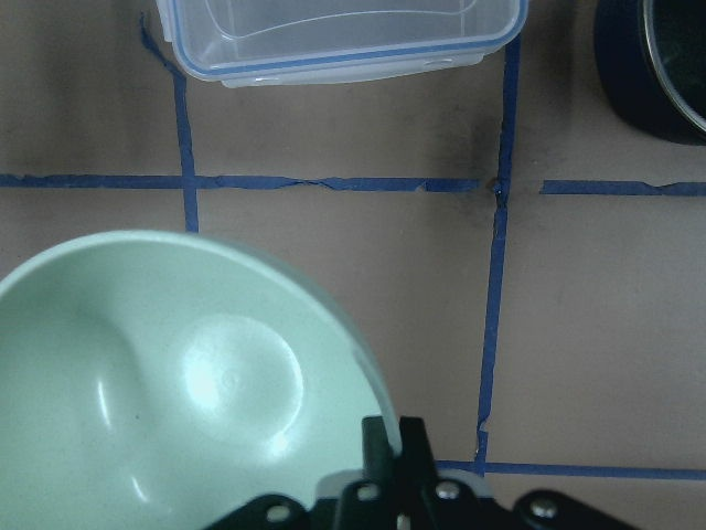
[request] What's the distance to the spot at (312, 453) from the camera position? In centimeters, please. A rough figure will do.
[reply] 19 centimeters
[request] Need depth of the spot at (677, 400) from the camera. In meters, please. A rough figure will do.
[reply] 0.41 meters
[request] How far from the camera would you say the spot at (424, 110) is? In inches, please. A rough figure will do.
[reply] 14 inches
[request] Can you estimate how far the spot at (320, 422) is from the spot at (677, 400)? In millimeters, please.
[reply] 356 millimeters
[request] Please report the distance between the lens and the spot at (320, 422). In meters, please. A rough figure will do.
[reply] 0.19 meters
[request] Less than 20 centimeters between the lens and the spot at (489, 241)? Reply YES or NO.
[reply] NO
